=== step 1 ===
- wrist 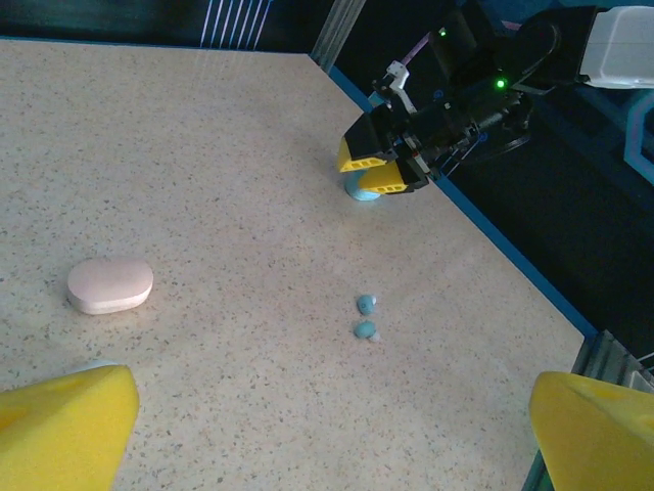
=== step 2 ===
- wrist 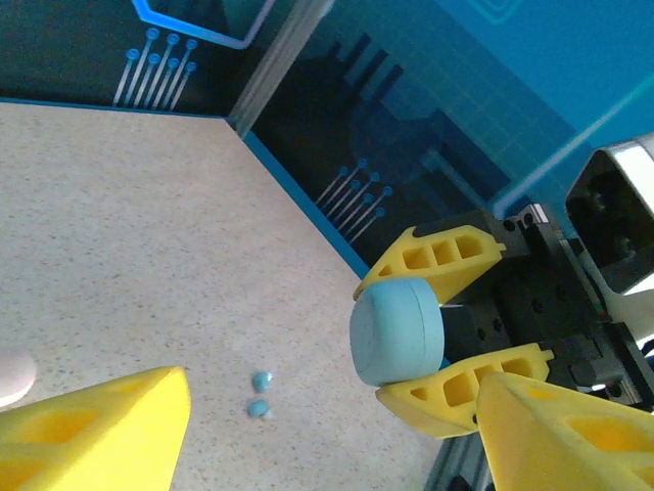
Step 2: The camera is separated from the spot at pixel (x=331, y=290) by 658 mm.
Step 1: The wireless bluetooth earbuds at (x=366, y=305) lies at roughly 424 mm from the camera.
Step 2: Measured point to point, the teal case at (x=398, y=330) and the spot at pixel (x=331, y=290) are 514 mm apart.
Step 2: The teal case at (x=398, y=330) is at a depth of 146 mm.
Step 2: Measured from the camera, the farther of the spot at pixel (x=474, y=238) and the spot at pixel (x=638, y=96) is the spot at pixel (x=638, y=96).
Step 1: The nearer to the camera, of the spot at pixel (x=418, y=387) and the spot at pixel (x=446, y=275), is the spot at pixel (x=418, y=387).
